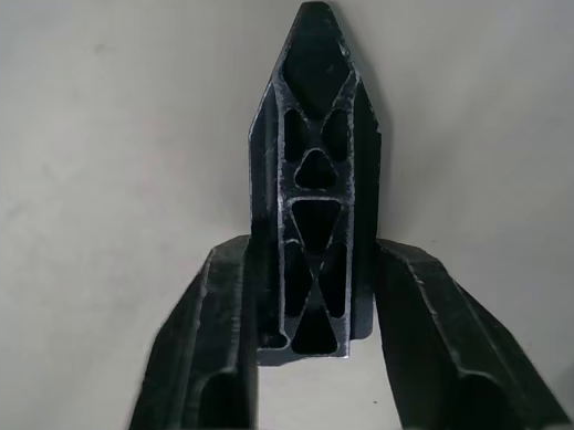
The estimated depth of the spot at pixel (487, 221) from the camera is 9.6 cm.
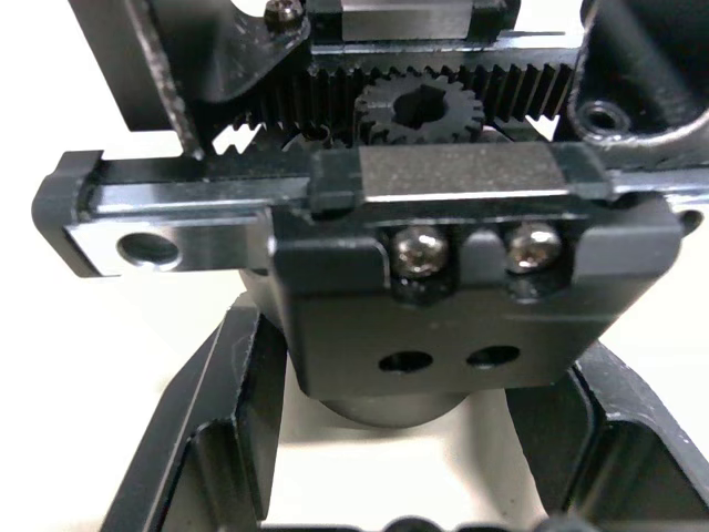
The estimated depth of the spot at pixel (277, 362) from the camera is 7.4 cm.
